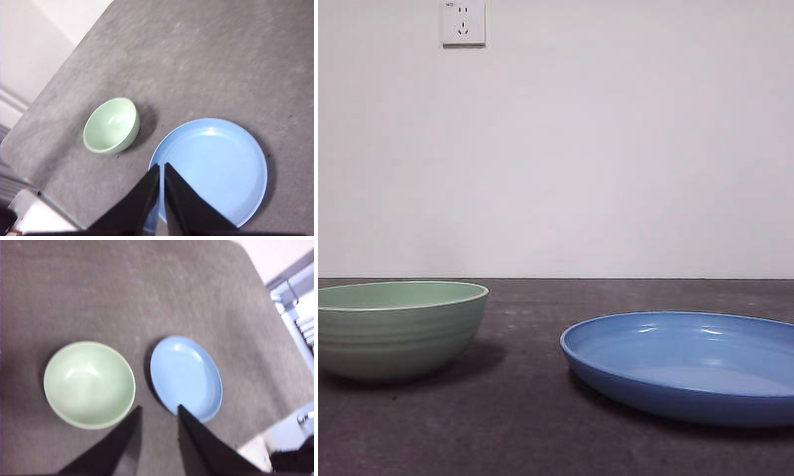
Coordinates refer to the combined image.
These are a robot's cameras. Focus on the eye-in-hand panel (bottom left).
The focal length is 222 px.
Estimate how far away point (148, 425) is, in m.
0.42
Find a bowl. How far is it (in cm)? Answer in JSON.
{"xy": [89, 384], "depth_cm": 38.0}
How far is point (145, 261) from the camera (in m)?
0.61
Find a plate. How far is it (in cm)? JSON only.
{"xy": [185, 377], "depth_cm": 51.3}
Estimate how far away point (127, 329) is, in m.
0.48
